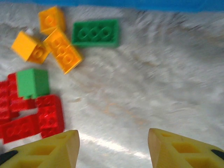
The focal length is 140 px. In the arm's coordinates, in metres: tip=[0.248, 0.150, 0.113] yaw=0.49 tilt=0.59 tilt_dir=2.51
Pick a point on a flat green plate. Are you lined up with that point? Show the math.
Flat green plate: at (95, 33)
Spot straight below the gripper: (133, 115)
Gap right in the image ≈ -0.046 m
Gap up in the image ≈ 0.114 m
Image right, in the arm's axes = (cos(yaw), sin(yaw)) = (cos(0.49), sin(0.49)) = (0.882, 0.471)
Image up, in the arm's axes = (-sin(yaw), cos(yaw)) = (-0.471, 0.882)
Move = gap right · image right + gap up · image up = -0.046 · (0.882, 0.471) + 0.114 · (-0.471, 0.882) = (-0.094, 0.079) m
New position = tip + move = (0.248, 0.150) + (-0.094, 0.079) = (0.154, 0.229) m
Distance to move = √((-0.094)² + 0.079²) = 0.123 m
Lined up (within 0.02 m)? 0.123 ≥ 0.02, so no
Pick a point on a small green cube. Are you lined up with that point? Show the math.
Small green cube: at (32, 82)
Spot straight below the gripper: (133, 115)
Gap right in the image ≈ -0.139 m
Gap up in the image ≈ 0.048 m
Image right, in the arm's axes = (cos(yaw), sin(yaw)) = (cos(0.49), sin(0.49)) = (0.882, 0.471)
Image up, in the arm's axes = (-sin(yaw), cos(yaw)) = (-0.471, 0.882)
Move = gap right · image right + gap up · image up = -0.139 · (0.882, 0.471) + 0.048 · (-0.471, 0.882) = (-0.145, -0.023) m
New position = tip + move = (0.248, 0.150) + (-0.145, -0.023) = (0.103, 0.127) m
Distance to move = √((-0.145)² + (-0.023)²) = 0.147 m
Lined up (within 0.02 m)? 0.147 ≥ 0.02, so no
